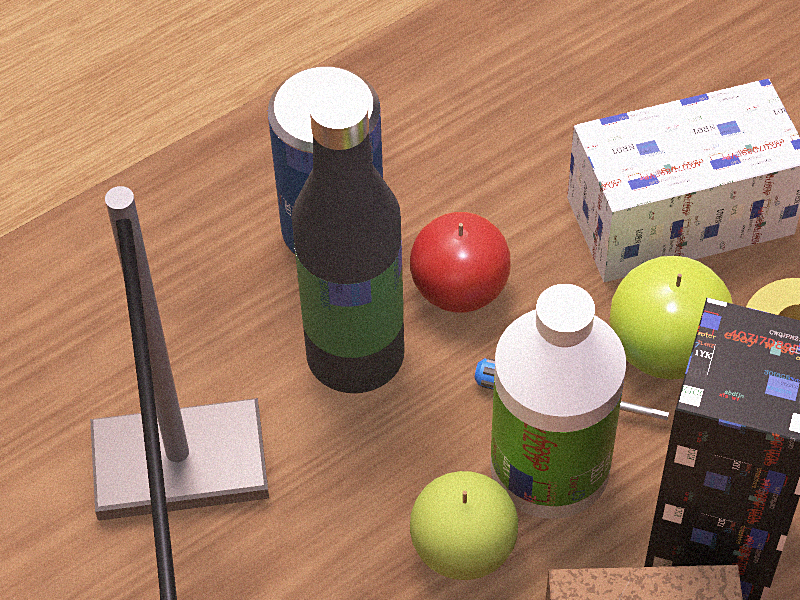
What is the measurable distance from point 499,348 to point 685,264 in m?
0.155

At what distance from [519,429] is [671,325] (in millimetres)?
127

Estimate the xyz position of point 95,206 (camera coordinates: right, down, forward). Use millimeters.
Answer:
(-196, -60, 1224)

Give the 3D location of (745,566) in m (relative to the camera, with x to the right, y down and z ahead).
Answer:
(0.184, 0.142, 1.014)

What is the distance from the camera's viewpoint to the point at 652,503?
1.096 metres

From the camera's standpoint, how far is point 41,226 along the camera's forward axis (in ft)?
3.990

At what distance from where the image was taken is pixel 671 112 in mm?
1164

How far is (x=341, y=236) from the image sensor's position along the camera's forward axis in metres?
1.019

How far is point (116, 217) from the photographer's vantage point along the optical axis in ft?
2.969

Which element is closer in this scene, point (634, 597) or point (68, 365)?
point (634, 597)

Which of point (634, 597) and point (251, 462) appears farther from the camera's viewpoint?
point (251, 462)

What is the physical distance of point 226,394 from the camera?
1.143 m

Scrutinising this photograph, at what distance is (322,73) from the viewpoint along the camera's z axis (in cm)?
112.4

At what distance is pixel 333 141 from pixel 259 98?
1.036 ft

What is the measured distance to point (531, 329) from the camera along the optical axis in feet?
3.267

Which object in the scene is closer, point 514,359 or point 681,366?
point 514,359

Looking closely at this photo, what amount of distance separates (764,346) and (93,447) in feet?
1.324

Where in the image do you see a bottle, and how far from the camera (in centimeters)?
(556, 405), 99.5 centimeters
